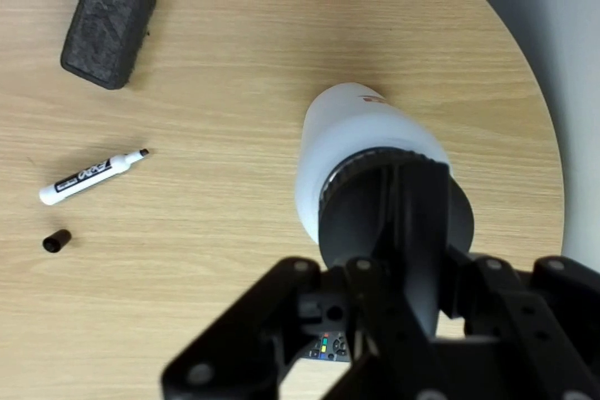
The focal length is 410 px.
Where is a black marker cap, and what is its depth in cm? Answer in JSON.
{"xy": [57, 241], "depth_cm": 42.3}
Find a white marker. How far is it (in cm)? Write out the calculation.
Location: (94, 174)
Edge pixels: (40, 200), (148, 151)
Apparent size = sqrt((148 - 40)^2 + (200 - 151)^2) = 119 px
Real size: about 12.1 cm
Depth = focal length * real size / apparent size = 410 * 12.1 / 119 = 41.7 cm
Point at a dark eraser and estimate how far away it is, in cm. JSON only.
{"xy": [106, 44], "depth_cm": 35.5}
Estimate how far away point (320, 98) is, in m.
0.378
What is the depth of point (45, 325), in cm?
48.4
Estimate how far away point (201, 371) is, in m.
0.084
